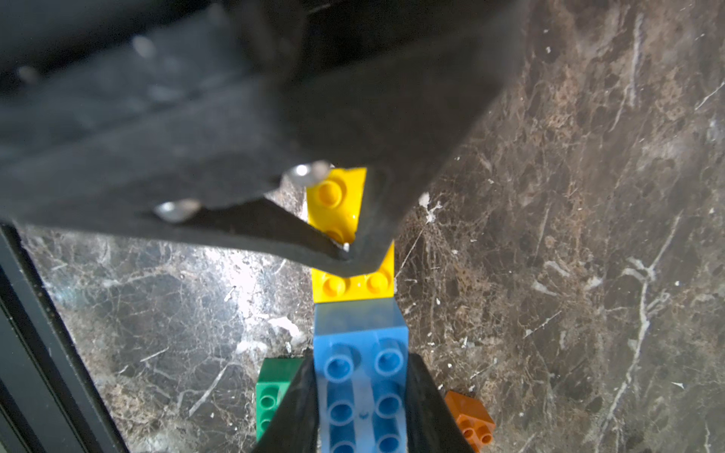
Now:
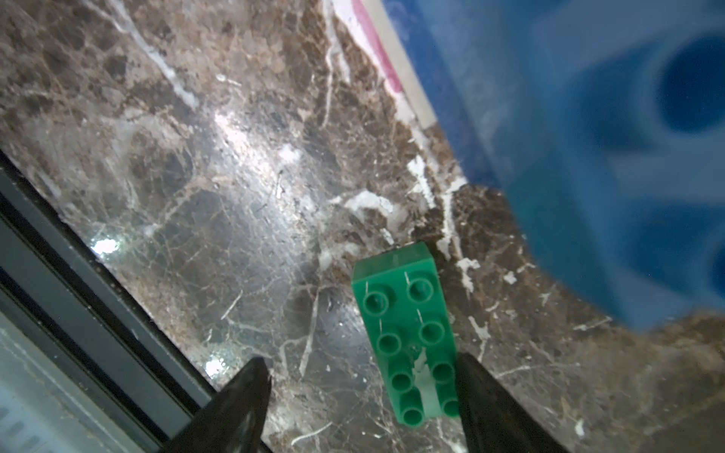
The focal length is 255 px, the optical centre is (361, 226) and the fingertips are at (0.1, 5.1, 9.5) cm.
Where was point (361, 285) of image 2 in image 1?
[263, 386]
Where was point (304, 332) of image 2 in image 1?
[205, 387]
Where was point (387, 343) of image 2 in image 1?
[265, 424]
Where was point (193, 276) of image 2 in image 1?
[131, 325]
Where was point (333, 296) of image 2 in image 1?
[236, 371]
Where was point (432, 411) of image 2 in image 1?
out of view
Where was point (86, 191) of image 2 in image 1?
[61, 236]
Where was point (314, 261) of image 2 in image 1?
[233, 346]
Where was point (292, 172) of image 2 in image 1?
[241, 289]
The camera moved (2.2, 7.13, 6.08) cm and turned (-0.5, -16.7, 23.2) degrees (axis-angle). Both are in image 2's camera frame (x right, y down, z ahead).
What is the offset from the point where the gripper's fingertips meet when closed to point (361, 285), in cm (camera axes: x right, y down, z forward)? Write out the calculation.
In image 1: (263, 386)
Lens distortion: small, but non-square pixels can throw off triangulation
Estimated depth ≈ 9.2 cm
Right of the camera = (x − centre x) × depth / focal length = (361 − 361) × 9.2 / 255 = 0.0 cm
Down from the camera = (y − centre y) × depth / focal length = (285 − 226) × 9.2 / 255 = 2.1 cm
Offset = (right, down, depth) − fingertips = (0.0, 2.1, 9.2) − (0.1, 5.1, 9.5) = (-0.1, -3.0, -0.3) cm
Is that point where the fingertips would close? no
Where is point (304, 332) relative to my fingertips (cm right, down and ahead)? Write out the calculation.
In image 1: (205, 387)
Lens distortion: small, but non-square pixels can throw off triangulation
Estimated depth ≈ 12.2 cm
Right of the camera ≈ -2.7 cm
Down from the camera ≈ 4.7 cm
Offset = (right, down, depth) − fingertips = (-2.7, 4.7, 12.2) − (0.1, 5.1, 9.5) = (-2.8, -0.4, 2.7) cm
Is that point where the fingertips would close? no
